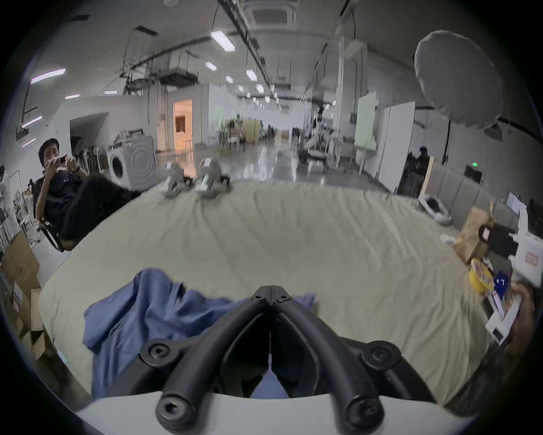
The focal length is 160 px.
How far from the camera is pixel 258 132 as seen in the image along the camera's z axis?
238.53 inches

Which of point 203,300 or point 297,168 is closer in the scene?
point 203,300

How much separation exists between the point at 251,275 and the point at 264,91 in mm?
7593

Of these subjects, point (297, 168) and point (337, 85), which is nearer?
point (297, 168)

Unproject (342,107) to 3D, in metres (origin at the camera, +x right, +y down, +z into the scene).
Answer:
(2.486, -3.859, 4.371)

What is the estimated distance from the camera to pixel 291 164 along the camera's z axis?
379.9 cm

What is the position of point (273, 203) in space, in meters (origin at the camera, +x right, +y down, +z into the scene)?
(0.007, -0.065, 0.683)

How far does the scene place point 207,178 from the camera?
2.332ft

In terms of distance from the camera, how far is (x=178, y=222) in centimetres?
50.5

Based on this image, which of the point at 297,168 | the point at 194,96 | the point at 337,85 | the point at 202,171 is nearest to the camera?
the point at 202,171

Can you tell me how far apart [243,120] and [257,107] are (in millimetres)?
916

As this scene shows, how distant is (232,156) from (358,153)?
12.822ft

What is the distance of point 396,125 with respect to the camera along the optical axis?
212.6cm

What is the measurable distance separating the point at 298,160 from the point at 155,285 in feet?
14.508

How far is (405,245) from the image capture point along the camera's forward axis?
464 mm

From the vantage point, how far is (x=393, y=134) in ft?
7.494

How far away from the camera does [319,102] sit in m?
5.558

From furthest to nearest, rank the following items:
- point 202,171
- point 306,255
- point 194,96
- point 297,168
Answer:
point 194,96 → point 297,168 → point 202,171 → point 306,255

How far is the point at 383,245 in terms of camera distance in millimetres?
459

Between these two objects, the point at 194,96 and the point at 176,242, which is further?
the point at 194,96

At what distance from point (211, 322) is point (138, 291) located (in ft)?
0.587

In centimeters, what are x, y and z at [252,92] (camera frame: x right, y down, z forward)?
(-80.9, -543.0, 552.7)

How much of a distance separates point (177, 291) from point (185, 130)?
7607 millimetres
